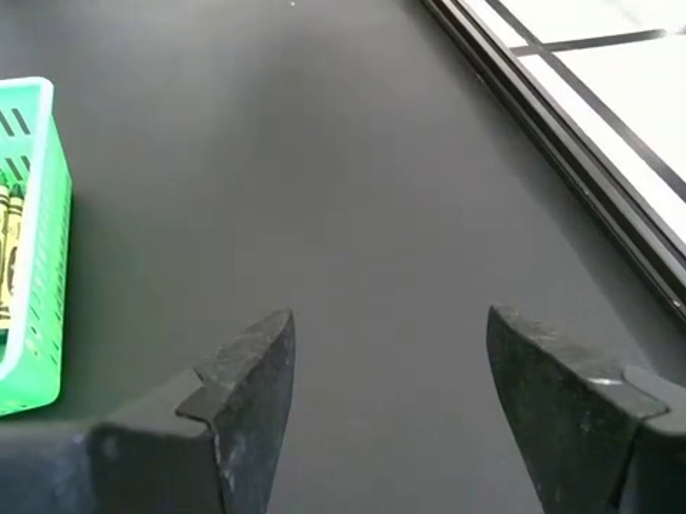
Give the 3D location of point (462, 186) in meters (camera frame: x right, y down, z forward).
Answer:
(0.071, -0.042, 0.274)

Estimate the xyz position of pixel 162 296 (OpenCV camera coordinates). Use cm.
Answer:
(-8.6, 1.9, 22.2)

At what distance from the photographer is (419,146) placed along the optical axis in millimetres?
293

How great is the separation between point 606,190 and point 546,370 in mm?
215

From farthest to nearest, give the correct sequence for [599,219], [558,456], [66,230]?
[599,219] > [66,230] > [558,456]

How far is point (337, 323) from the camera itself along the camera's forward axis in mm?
219

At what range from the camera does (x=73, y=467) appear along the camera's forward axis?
3.5cm

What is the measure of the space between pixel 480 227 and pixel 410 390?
103 mm

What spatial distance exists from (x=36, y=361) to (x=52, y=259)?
5.2cm

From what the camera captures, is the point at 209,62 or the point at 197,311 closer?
the point at 197,311

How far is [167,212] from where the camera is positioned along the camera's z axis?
0.251m

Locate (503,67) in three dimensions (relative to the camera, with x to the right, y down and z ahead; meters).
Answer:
(0.111, -0.131, 0.319)

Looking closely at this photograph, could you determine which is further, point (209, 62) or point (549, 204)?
point (209, 62)

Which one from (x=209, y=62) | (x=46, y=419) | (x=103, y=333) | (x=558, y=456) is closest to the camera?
(x=558, y=456)

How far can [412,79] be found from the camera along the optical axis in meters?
0.334

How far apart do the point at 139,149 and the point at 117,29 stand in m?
0.138

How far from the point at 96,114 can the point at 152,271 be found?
0.132 meters

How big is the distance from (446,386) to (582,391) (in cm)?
13.9

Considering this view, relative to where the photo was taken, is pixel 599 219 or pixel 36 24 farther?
pixel 36 24

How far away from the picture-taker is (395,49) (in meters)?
0.355

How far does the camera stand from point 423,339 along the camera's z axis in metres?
0.216

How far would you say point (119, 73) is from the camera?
0.319 metres

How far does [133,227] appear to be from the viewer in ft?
0.800
